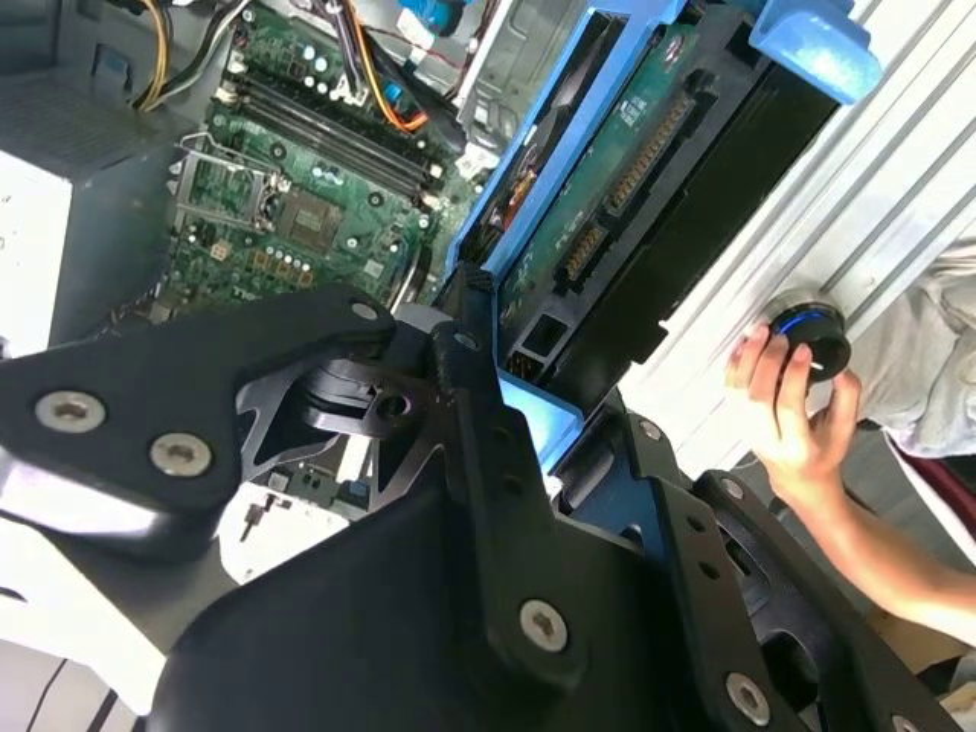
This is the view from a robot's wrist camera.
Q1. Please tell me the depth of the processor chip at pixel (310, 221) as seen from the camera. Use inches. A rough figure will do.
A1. 18 inches

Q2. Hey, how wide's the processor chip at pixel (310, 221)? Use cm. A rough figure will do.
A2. 4 centimeters

